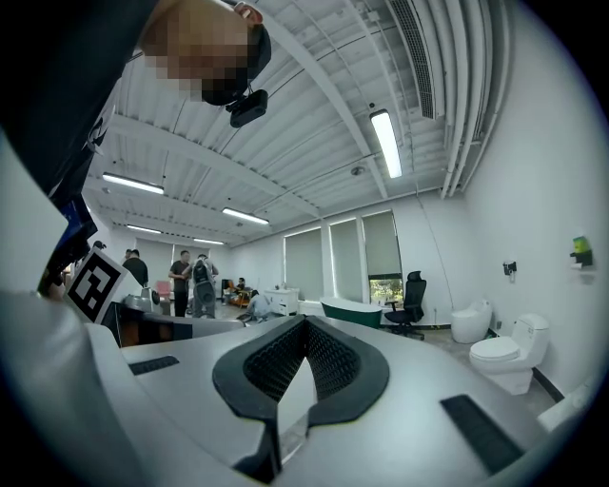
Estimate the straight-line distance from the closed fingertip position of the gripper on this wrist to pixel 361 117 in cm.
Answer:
197.8

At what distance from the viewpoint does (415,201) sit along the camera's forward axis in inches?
97.05

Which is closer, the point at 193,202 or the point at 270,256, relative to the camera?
the point at 193,202

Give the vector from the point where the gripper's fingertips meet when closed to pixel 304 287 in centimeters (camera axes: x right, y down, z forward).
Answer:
(-3.0, 112.8, 376.7)

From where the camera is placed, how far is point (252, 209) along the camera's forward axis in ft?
11.208

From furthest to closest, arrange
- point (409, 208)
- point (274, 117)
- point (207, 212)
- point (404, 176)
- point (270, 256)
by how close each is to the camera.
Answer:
point (270, 256)
point (207, 212)
point (409, 208)
point (404, 176)
point (274, 117)

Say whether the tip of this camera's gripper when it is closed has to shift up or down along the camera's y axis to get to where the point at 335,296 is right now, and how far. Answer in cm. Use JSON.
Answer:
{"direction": "down", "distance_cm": 118.2}

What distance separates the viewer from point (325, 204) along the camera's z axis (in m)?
3.331

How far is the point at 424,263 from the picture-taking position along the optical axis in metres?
2.206

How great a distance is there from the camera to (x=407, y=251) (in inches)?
96.49

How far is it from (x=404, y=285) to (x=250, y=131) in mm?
3485

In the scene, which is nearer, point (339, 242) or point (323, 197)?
point (323, 197)

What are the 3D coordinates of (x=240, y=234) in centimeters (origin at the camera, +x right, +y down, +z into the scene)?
(-253.6, -40.6, 522.7)

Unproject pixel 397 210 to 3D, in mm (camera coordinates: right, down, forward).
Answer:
(1913, -724, 2691)

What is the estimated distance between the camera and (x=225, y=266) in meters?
5.618

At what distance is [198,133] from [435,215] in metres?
4.008

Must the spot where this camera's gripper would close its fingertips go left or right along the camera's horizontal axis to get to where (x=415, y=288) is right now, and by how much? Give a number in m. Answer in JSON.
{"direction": "right", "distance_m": 1.808}

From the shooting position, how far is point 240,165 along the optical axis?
1926 mm

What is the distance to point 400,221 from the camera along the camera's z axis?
8.604 feet

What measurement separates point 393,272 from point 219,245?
6.189 metres

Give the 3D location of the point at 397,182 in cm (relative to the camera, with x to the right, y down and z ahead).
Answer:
(174.7, -121.1, 236.7)

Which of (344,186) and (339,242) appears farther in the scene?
(339,242)

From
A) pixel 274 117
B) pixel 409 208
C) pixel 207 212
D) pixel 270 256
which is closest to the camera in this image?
pixel 274 117

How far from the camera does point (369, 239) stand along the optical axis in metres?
3.072

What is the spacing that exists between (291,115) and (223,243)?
17.426ft

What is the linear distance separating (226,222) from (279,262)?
6.658ft

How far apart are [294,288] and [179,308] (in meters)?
2.908
